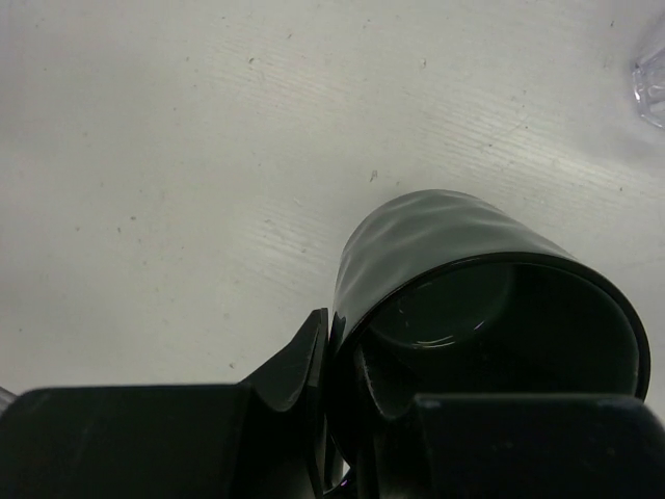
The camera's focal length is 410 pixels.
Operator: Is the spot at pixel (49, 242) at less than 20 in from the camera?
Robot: Yes
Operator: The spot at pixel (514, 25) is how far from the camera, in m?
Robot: About 0.204 m
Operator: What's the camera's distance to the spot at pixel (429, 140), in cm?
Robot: About 22.4 cm
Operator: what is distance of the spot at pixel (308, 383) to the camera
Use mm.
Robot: About 88 mm
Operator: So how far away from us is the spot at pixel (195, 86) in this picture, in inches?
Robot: About 9.9 in
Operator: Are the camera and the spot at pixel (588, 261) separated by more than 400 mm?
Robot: No
